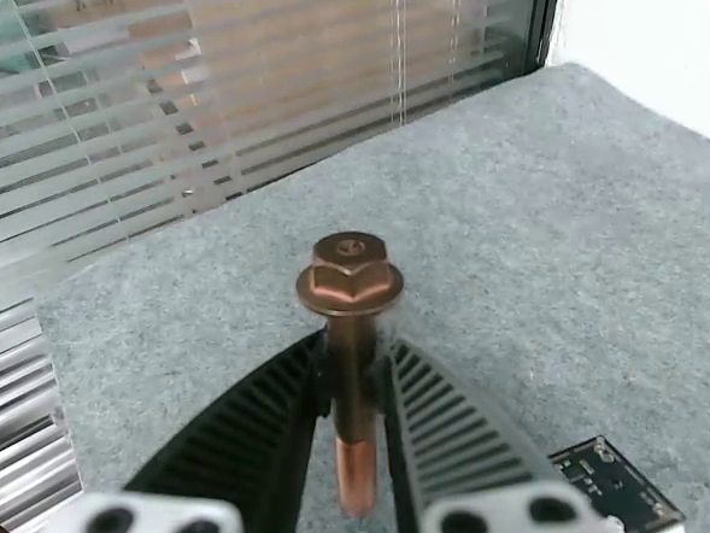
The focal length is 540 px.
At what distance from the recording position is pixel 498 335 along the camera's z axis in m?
0.37

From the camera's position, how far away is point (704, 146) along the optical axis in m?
0.49

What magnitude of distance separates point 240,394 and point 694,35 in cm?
53.0

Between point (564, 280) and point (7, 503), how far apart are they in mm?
583

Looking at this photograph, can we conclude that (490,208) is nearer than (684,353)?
No

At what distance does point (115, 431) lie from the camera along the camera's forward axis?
349 millimetres

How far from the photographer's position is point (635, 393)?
1.099ft

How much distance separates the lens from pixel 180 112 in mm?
450

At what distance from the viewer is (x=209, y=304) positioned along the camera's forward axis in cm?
41.4

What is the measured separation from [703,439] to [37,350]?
51.6cm

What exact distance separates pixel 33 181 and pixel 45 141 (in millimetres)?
34

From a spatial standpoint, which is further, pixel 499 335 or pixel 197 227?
pixel 197 227

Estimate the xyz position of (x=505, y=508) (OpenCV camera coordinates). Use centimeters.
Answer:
(2.1, 3.4, 7.7)

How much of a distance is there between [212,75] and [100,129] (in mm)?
98

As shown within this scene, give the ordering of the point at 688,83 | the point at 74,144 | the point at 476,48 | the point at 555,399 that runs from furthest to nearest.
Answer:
the point at 476,48
the point at 688,83
the point at 74,144
the point at 555,399

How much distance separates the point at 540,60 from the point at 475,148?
183 millimetres

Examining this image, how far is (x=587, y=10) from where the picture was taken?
21.70 inches

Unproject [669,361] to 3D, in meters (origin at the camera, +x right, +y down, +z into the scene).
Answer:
(0.201, 0.060, 0.348)

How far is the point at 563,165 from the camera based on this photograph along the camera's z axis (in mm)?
487

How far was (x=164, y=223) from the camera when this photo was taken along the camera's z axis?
0.50 meters

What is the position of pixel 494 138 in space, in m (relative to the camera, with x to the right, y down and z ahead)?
(0.134, -0.123, 0.522)

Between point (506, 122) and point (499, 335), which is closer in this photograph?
point (499, 335)

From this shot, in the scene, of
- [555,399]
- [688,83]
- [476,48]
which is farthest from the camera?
[476,48]
